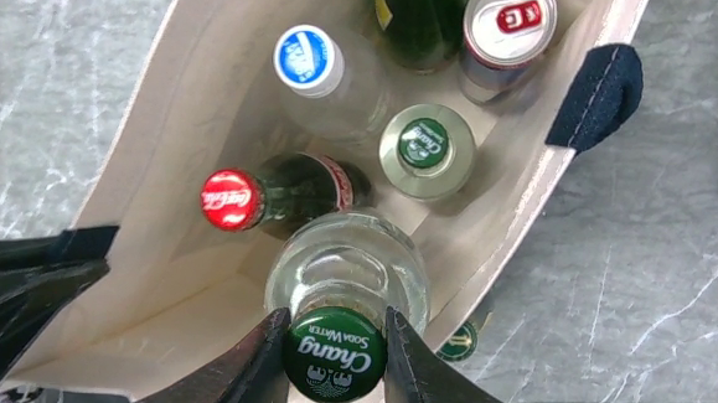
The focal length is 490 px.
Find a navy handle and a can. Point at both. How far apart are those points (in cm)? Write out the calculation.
Navy handle: pixel (605, 93), depth ≈ 16.2 cm
Can: pixel (511, 13), depth ≈ 27.9 cm
Gap across the image ≈ 8.7 cm
Depth gap = 27.9 − 16.2 = 11.7 cm
Distance = √(gap across the image² + depth gap²) = √(8.7² + 11.7²) = 14.6 cm
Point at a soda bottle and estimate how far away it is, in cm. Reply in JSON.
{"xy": [349, 267], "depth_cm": 15.8}
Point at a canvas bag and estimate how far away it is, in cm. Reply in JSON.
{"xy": [177, 298], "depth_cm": 36.1}
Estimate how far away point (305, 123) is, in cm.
28.4
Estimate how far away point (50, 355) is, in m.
0.247
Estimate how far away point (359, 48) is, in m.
0.267
